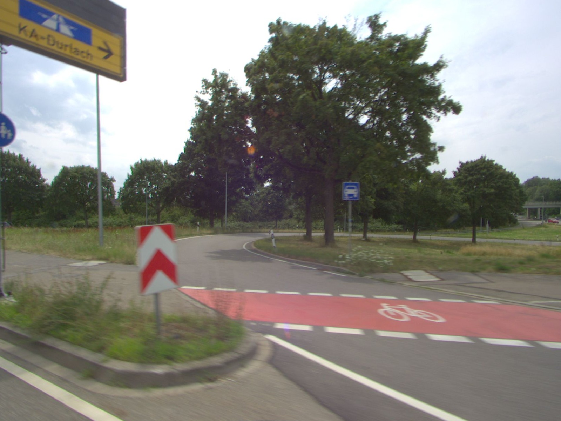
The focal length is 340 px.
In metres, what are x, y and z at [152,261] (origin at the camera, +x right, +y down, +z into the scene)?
(-1.45, 0.55, 3.81)

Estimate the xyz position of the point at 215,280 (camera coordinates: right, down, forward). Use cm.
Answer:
(-170, 175, 890)

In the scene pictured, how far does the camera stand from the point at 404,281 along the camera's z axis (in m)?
10.2

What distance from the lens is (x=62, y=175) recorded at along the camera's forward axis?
5285cm

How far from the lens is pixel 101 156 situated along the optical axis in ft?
47.0

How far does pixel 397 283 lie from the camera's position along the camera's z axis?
392 inches

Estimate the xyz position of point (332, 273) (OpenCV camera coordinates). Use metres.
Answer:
(1.73, 2.01, 11.49)

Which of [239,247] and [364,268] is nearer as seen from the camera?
[364,268]

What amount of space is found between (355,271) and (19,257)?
11.3 m

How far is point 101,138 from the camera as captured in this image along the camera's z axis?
14.4 meters

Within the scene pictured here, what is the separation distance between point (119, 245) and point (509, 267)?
14.1m

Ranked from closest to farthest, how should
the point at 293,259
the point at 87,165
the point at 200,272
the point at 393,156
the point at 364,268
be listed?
the point at 200,272, the point at 364,268, the point at 293,259, the point at 393,156, the point at 87,165

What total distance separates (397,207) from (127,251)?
132 feet

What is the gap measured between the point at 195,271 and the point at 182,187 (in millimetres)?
33949

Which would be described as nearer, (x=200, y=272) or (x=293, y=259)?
(x=200, y=272)

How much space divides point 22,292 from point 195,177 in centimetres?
3819

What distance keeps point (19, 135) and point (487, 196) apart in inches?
2372

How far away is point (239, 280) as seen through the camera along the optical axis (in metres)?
8.94

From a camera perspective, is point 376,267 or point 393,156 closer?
point 376,267

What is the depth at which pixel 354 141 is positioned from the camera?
1533 cm

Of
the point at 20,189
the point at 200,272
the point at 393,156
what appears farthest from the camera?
the point at 20,189

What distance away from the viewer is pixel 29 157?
5310cm

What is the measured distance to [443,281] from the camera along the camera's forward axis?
10.0m
